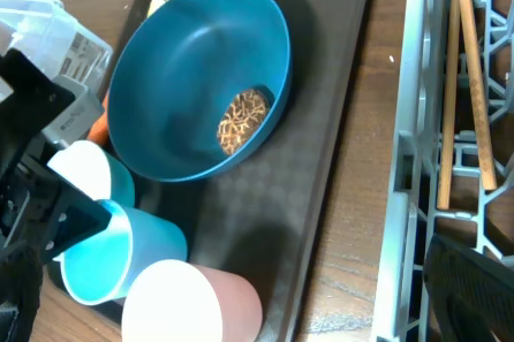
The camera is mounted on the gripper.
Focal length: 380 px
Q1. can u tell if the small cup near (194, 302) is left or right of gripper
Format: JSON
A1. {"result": "left"}

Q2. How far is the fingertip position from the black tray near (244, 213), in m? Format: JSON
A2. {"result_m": 0.234}

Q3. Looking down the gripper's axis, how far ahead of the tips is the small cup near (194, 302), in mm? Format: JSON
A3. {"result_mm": 94}

